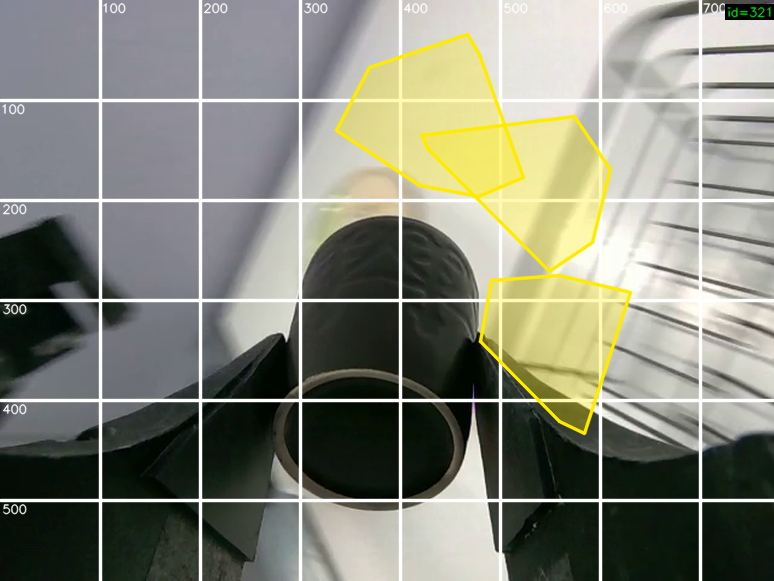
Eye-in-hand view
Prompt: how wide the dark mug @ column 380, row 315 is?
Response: 2.0 in

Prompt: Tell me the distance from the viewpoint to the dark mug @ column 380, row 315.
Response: 5.0 in

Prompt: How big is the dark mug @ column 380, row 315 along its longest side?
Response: 3.5 in

